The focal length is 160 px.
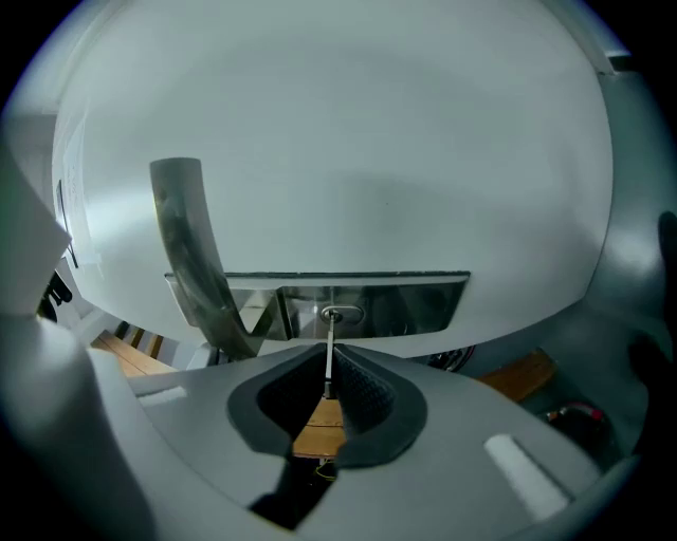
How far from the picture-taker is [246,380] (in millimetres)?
55

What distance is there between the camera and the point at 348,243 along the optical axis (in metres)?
0.130

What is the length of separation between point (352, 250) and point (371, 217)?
1.25 inches

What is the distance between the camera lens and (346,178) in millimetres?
110

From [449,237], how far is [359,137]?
115 mm

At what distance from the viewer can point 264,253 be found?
0.430ft

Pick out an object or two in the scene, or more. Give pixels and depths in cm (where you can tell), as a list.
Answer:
- keyhole (336, 314): 15.6 cm
- steel plate (402, 301)
- handle (190, 248)
- thin key (330, 354)

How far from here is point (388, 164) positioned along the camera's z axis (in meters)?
0.106

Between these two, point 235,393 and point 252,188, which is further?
point 252,188

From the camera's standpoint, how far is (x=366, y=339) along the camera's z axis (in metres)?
0.174

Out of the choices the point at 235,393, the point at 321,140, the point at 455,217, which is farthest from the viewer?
the point at 455,217

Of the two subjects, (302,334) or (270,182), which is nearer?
(270,182)

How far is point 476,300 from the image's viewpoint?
0.529ft

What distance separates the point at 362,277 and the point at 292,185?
9.6 cm

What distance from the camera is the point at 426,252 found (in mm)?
135

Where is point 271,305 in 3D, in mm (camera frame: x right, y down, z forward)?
(-65, 37, 147)

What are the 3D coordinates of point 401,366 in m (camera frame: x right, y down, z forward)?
(0.033, 0.051, 0.072)

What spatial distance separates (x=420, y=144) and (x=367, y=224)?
0.260 ft
